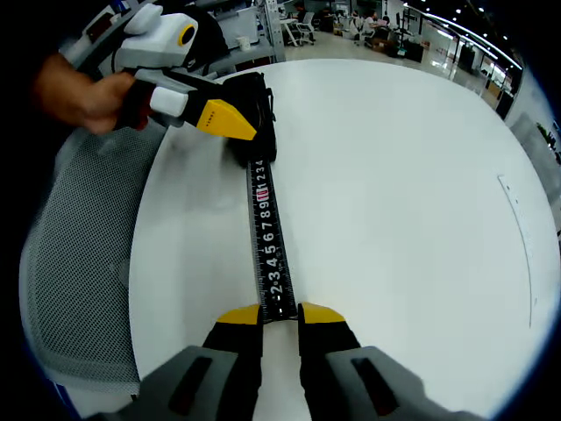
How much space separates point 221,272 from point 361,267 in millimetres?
118

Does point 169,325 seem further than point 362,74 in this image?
No

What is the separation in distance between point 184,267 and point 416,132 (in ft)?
1.114

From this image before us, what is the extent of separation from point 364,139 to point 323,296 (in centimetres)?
18.2

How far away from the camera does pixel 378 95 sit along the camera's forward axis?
0.248 metres

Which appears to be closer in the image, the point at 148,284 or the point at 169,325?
the point at 169,325

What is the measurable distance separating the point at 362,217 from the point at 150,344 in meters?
0.251

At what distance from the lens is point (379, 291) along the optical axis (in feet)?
0.415

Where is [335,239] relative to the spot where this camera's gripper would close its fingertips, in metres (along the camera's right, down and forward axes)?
(0.039, -0.044, 0.025)

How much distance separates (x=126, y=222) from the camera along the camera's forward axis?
19.4 centimetres

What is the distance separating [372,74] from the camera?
0.296m

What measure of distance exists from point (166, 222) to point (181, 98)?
0.134m

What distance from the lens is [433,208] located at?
0.488 feet

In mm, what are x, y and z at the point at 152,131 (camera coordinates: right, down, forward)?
(-250, -164, 257)

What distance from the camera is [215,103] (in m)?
0.123

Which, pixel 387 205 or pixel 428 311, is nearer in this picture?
pixel 428 311

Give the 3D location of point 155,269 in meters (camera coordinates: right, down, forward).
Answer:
(-0.136, 0.055, 0.157)

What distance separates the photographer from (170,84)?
0.102 m

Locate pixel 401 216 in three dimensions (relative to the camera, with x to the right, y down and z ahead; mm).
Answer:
(111, -1, 151)

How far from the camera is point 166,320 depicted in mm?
132

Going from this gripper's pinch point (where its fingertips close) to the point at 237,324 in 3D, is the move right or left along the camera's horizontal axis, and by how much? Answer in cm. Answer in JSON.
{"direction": "left", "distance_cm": 2.7}

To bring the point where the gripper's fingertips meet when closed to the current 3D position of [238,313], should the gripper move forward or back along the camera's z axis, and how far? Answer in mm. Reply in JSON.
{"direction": "back", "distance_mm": 35}

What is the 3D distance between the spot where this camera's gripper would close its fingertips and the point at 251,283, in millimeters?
36

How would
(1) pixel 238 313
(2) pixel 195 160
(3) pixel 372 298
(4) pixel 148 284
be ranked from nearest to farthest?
(1) pixel 238 313, (3) pixel 372 298, (4) pixel 148 284, (2) pixel 195 160

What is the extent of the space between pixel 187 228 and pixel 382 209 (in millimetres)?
194

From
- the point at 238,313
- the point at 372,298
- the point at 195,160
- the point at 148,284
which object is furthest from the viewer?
the point at 195,160

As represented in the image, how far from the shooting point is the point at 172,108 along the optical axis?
4.47 inches
